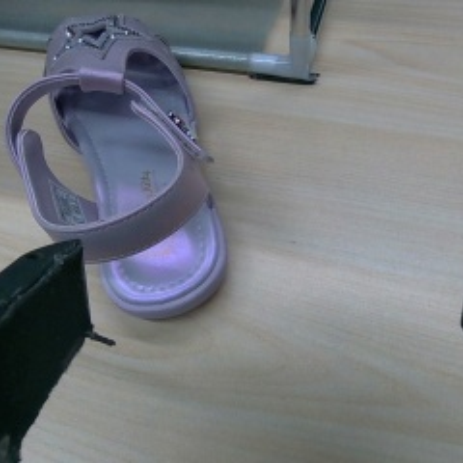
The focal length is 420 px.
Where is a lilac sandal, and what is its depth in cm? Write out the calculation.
Pixel: (112, 83)
Opposite edges: (27, 196), (196, 144)
Apparent span = sqrt((196 - 27)^2 + (196 - 144)^2) = 177 px
True span: about 6.3 cm
Depth = focal length * true span / apparent span = 420 * 6.3 / 177 = 14.9 cm
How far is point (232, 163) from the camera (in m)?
0.214
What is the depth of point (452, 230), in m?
0.184
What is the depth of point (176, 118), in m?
0.161
